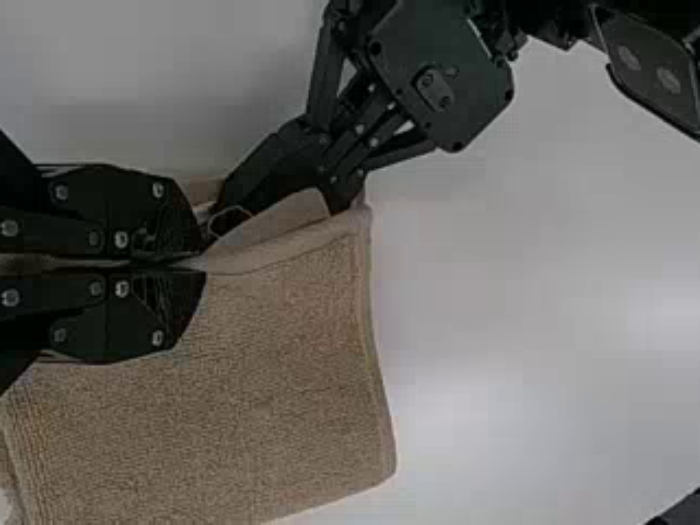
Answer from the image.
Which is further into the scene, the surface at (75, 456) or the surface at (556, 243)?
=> the surface at (556, 243)
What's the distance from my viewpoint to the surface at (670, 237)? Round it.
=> 0.46 m
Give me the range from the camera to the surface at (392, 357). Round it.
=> 0.33 m
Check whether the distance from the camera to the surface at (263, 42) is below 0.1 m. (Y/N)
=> N
